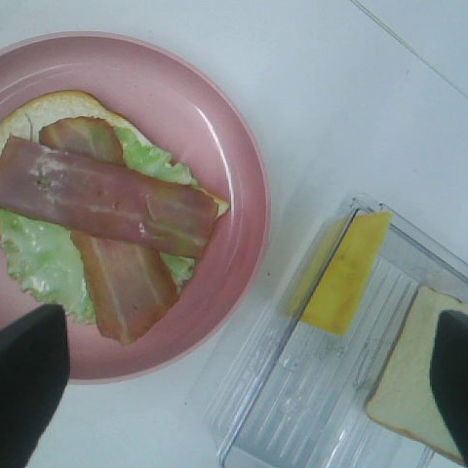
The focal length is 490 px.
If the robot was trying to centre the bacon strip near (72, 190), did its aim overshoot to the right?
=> yes
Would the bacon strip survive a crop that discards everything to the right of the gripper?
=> yes
